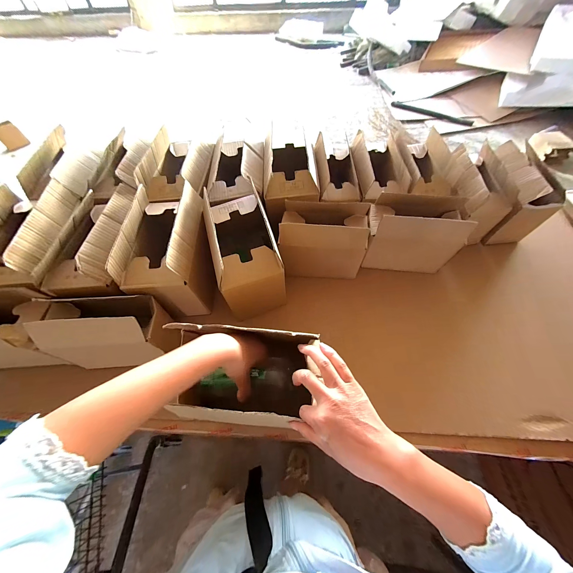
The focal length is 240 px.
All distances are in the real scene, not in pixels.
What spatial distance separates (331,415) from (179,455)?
48.61 inches

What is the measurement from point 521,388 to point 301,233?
0.948 meters

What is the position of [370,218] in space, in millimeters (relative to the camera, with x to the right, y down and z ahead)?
(197, -161, 566)

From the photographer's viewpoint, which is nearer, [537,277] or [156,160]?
[156,160]

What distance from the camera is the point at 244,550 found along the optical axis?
328 millimetres

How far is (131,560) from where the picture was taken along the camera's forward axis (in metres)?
0.929

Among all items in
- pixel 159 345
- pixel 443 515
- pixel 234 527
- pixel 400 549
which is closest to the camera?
pixel 443 515

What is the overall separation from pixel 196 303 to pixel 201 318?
0.167 feet

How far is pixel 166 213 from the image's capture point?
1.724ft

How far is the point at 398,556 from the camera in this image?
94.0 centimetres

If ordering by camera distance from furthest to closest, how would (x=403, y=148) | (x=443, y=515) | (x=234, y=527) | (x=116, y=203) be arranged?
1. (x=403, y=148)
2. (x=116, y=203)
3. (x=234, y=527)
4. (x=443, y=515)

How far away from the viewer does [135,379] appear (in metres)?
0.239

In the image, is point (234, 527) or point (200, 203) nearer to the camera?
point (234, 527)

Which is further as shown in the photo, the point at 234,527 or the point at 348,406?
the point at 234,527

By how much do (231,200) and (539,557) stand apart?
0.690 meters

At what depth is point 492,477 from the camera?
102.0 centimetres

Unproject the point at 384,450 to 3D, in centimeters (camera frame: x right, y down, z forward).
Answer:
(9.7, 16.4, 24.0)

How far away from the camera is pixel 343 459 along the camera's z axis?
0.811 ft

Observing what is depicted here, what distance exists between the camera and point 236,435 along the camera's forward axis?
462mm

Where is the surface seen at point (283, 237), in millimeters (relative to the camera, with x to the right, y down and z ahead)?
(-7, -107, 523)

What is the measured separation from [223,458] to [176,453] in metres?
0.233

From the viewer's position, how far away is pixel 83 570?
1.973 ft

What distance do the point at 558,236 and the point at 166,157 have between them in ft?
3.739
